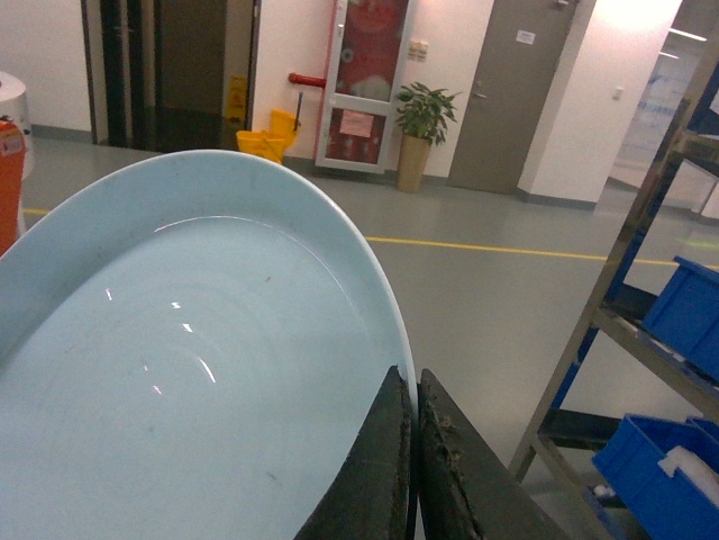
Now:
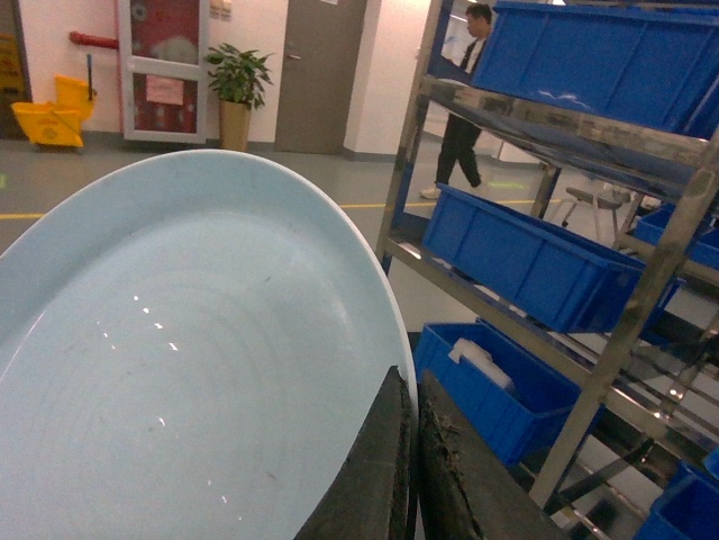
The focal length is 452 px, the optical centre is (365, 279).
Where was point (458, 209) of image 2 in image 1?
[704, 292]
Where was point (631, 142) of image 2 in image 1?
out of view
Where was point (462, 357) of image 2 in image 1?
[678, 470]
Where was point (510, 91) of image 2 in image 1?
out of view
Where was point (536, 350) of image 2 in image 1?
out of view
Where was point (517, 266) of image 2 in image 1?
out of view
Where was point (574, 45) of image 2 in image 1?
out of view
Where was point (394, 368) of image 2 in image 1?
on the gripper
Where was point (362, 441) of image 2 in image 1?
on the gripper
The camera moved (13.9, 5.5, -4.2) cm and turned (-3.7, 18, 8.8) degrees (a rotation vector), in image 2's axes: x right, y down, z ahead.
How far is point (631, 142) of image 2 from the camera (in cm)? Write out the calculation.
In image 1: out of view, so can't triangulate
Estimated depth ~ 73.5 cm
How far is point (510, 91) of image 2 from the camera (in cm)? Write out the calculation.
In image 1: out of view, so can't triangulate
Estimated depth ~ 96.4 cm
